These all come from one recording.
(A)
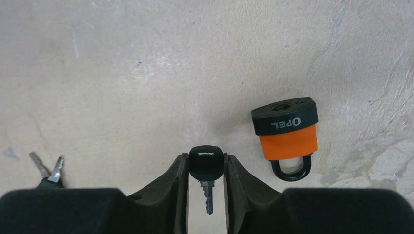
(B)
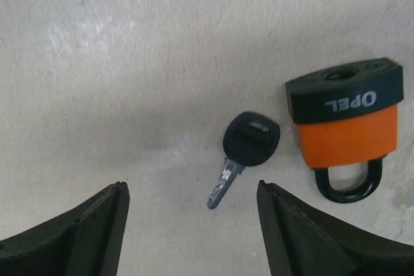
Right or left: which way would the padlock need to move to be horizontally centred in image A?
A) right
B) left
B)

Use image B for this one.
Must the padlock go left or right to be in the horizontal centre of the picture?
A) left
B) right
A)

